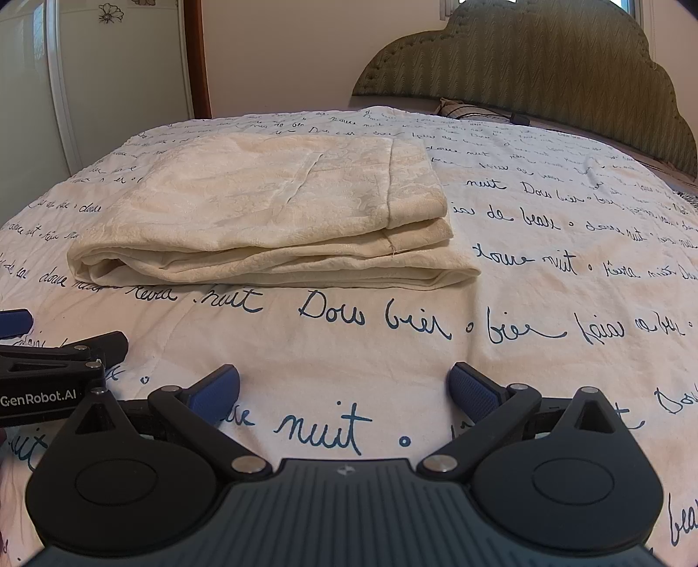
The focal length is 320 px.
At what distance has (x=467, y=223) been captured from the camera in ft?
0.774

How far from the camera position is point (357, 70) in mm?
1181

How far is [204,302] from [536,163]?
1.459 ft

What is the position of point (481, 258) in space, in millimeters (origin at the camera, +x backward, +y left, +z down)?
(-199, -89, -22)

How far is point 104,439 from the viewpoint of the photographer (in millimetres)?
52

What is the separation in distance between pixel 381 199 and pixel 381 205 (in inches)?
0.52

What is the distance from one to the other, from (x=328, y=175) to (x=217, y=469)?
0.735 ft

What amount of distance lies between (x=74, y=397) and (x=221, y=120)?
70.5 centimetres

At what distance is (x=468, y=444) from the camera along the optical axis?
0.061 m

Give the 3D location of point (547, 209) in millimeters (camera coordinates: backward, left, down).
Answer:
(-261, -192, -80)

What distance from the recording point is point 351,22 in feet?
3.390

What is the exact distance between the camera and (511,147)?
1.427 feet

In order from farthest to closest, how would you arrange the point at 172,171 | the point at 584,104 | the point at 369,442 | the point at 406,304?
the point at 584,104 → the point at 172,171 → the point at 406,304 → the point at 369,442

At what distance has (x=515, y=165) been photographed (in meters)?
0.353

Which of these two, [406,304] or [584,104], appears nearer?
[406,304]

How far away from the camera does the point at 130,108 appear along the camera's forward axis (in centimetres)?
87.9

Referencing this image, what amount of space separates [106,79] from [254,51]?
0.709 m

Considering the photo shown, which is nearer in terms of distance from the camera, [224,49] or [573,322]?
[573,322]

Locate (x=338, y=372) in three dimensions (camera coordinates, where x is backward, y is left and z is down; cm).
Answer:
(-13.8, 0.3, 3.5)

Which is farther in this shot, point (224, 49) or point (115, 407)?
point (224, 49)

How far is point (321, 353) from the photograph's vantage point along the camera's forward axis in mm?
146

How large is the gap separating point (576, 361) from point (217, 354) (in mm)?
181

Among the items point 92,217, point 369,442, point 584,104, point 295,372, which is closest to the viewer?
point 369,442
